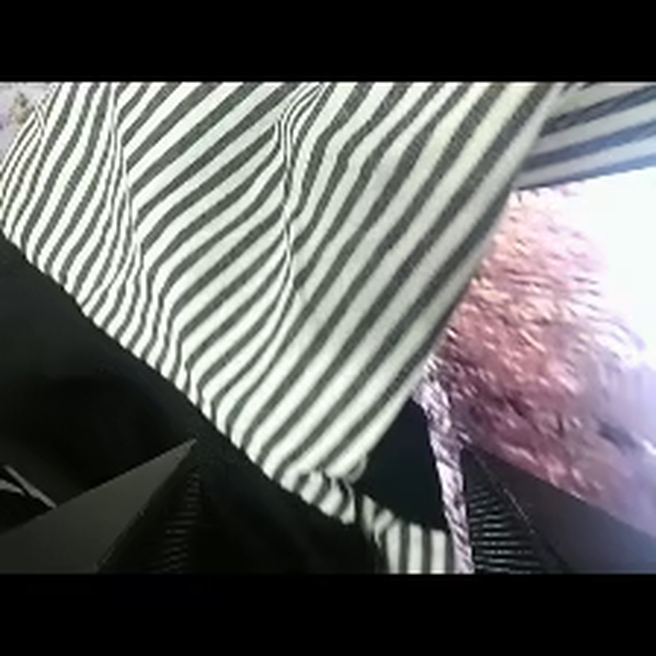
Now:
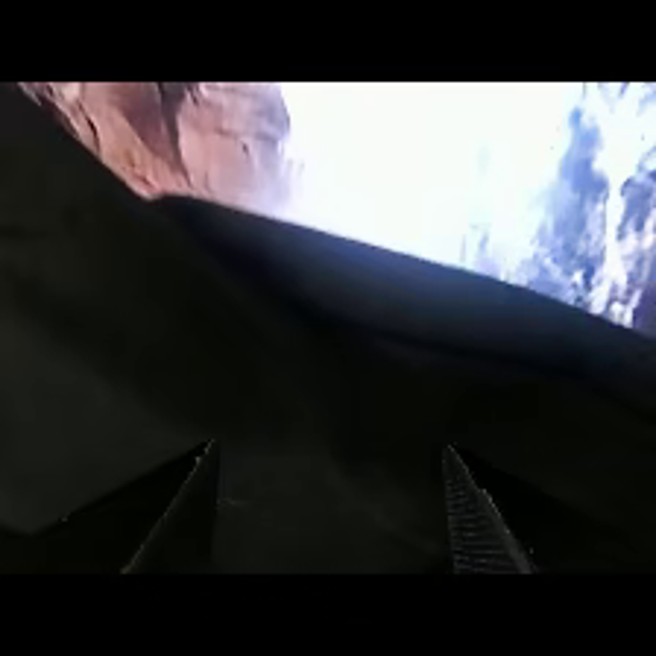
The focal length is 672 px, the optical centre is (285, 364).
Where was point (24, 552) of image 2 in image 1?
on the gripper
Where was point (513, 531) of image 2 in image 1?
on the gripper
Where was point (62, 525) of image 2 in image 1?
on the gripper
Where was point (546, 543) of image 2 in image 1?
on the gripper
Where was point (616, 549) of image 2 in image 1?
on the gripper
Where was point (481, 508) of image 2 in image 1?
on the gripper
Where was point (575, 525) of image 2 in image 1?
on the gripper
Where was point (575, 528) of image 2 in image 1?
on the gripper
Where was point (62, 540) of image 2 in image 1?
on the gripper
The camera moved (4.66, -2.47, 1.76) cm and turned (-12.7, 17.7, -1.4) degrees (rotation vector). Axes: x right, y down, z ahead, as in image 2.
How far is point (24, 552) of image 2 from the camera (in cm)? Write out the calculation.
Match in image 1: it moves with the camera, so can't triangulate
Estimated depth ≈ 10.9 cm
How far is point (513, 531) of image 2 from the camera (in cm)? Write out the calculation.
Match in image 1: it moves with the camera, so can't triangulate
Estimated depth ≈ 13.2 cm
